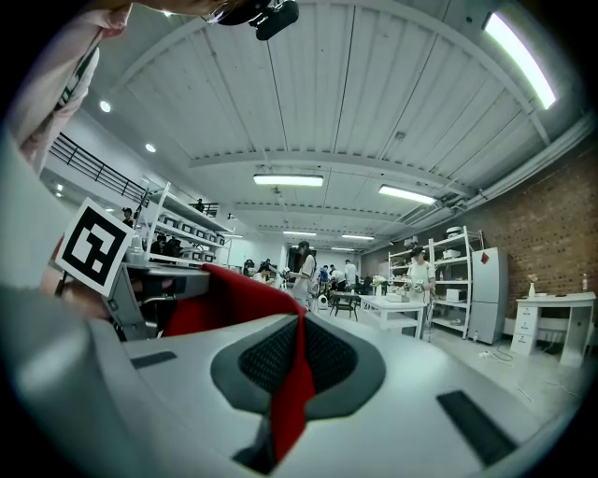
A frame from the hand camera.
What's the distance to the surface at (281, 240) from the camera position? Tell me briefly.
The depth of the surface at (281, 240) is 5.3 m.

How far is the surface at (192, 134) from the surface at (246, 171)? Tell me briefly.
The distance from the surface at (192, 134) to the surface at (246, 171) is 1.2 m.

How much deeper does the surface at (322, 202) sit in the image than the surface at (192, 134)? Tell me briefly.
The range offset of the surface at (322, 202) beyond the surface at (192, 134) is 2.0 m.

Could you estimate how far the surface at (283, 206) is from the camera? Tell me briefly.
Seen from the camera, the surface at (283, 206) lies at a depth of 3.8 m.

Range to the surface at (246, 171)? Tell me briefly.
From the viewpoint of this photo, the surface at (246, 171) is 2.6 m away.

